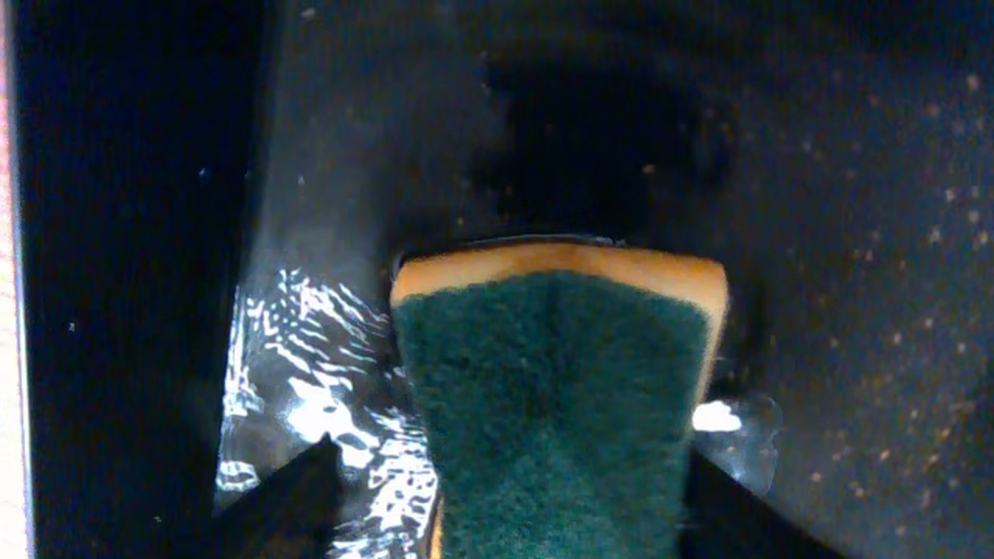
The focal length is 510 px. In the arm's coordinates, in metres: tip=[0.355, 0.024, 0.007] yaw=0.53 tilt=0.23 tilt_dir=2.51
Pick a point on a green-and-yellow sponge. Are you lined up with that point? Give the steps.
Green-and-yellow sponge: pixel (559, 373)
Going straight down, the gripper lands at: (495, 458)
Offset right in the picture ≈ 0.011 m
Offset up in the picture ≈ 0.024 m
Picture right, in the arm's axes = (cos(yaw), sin(yaw)) = (cos(0.53), sin(0.53)) = (0.863, 0.506)
Picture up, in the arm's axes = (-sin(yaw), cos(yaw)) = (-0.506, 0.863)
Move = offset right · picture right + offset up · picture up = 0.011 · (0.863, 0.506) + 0.024 · (-0.506, 0.863) = (-0.003, 0.026) m
Goal = tip + move = (0.355, 0.024) + (-0.003, 0.026) = (0.352, 0.050) m
Distance to move = √((-0.003)² + 0.026²) = 0.026 m
Lined up (within 0.02 m)? 0.026 ≥ 0.02, so no
